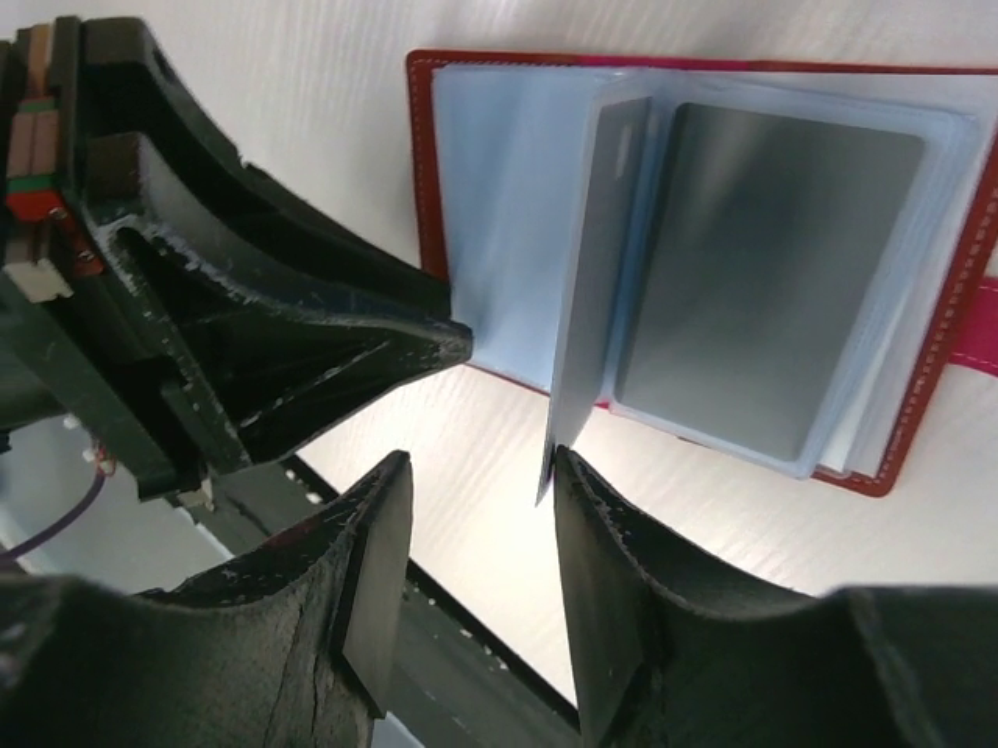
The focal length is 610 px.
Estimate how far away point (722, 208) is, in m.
0.154
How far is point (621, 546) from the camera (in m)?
0.089
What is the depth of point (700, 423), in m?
0.181
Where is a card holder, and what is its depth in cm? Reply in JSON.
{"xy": [760, 346], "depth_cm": 16.2}
